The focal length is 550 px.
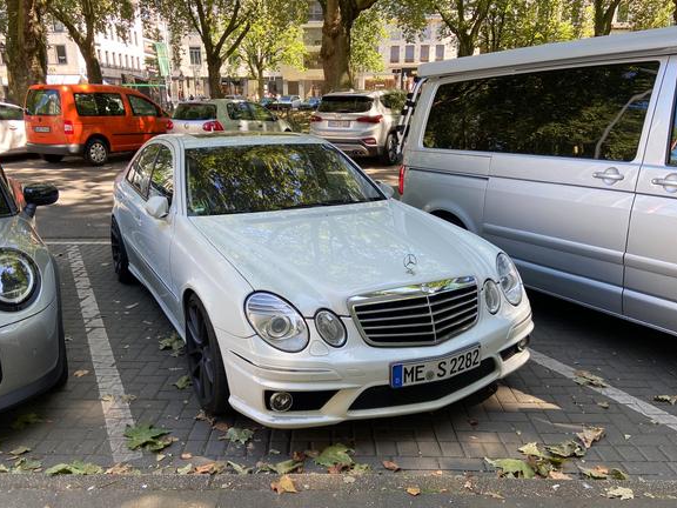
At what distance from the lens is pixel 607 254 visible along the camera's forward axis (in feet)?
12.4

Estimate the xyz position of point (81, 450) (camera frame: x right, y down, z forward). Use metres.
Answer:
(-1.37, 1.05, 2.88)

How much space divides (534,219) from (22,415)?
12.4 ft

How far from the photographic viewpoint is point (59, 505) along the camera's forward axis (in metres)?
2.44

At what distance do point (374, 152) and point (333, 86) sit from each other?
5.75 meters

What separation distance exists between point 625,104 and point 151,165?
370 cm

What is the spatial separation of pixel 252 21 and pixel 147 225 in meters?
27.1

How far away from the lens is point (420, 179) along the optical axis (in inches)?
213

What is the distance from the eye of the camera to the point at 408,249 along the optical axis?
3196 millimetres

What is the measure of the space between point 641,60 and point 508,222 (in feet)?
4.77

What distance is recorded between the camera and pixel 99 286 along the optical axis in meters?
5.53

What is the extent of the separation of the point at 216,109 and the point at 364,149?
4166 mm

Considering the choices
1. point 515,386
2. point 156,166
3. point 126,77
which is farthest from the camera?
point 126,77

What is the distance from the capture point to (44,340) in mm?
2951

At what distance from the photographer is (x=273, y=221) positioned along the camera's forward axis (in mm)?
3561

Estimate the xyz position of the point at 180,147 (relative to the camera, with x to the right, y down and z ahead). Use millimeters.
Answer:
(-1221, -822, 4191)

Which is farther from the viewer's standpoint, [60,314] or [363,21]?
[363,21]

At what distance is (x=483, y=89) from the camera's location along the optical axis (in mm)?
4927

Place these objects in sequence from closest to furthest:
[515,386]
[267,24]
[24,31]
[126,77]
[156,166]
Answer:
1. [515,386]
2. [156,166]
3. [24,31]
4. [267,24]
5. [126,77]

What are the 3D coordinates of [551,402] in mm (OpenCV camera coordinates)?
(1303, 909, 3372)

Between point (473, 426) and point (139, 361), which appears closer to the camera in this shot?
point (473, 426)

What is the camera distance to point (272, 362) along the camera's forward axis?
2595 millimetres
